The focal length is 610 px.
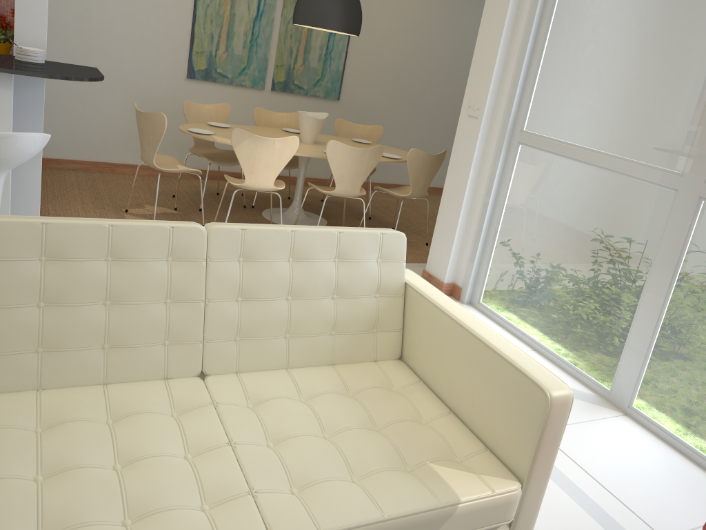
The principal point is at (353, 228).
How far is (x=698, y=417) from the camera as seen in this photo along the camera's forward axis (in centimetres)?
289

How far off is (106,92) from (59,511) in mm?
5198

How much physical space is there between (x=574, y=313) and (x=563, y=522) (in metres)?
1.47

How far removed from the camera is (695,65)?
2.96 m

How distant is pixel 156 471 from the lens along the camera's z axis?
1.56 metres

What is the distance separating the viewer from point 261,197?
626 centimetres

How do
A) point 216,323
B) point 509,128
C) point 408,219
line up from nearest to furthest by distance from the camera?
point 216,323 → point 509,128 → point 408,219

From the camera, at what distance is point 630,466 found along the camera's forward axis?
2766 mm

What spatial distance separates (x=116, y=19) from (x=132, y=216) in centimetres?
207

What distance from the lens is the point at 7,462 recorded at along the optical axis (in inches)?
59.2

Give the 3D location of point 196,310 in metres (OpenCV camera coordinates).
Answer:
(-0.51, 0.27, 2.00)

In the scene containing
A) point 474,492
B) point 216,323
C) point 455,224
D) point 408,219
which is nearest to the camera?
point 474,492

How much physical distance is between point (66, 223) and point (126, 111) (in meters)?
4.59

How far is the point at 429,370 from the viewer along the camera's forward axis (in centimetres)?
222

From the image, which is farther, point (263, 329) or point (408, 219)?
point (408, 219)

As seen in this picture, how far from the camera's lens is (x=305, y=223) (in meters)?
5.59

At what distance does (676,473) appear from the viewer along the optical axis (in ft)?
9.10

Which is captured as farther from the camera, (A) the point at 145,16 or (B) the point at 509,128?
(A) the point at 145,16

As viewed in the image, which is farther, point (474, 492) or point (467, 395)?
point (467, 395)

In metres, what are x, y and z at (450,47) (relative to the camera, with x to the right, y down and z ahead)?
(1.19, -2.21, 7.42)

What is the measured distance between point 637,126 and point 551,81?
712 mm

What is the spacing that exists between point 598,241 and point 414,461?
2.10m

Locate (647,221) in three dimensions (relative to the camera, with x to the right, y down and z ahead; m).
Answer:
(1.53, -0.04, 3.17)
